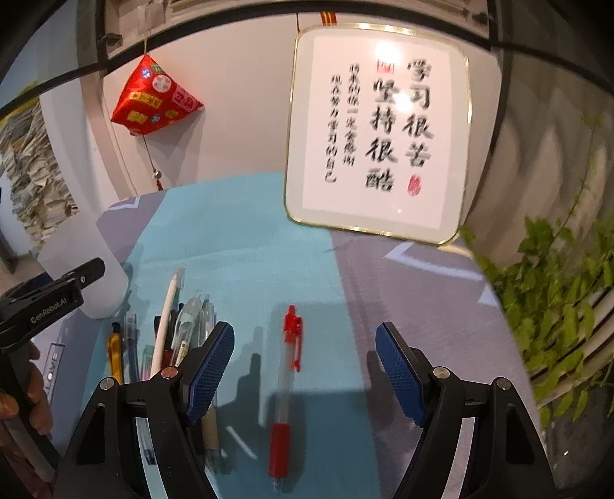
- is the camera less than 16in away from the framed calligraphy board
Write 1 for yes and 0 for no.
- 1
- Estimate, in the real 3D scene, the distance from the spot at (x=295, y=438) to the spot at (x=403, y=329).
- 4in.
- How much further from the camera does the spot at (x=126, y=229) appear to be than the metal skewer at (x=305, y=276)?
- This photo doesn't show any metal skewer.
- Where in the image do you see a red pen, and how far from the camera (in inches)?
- (x=288, y=384), 6in
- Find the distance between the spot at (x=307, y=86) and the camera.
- 8in.
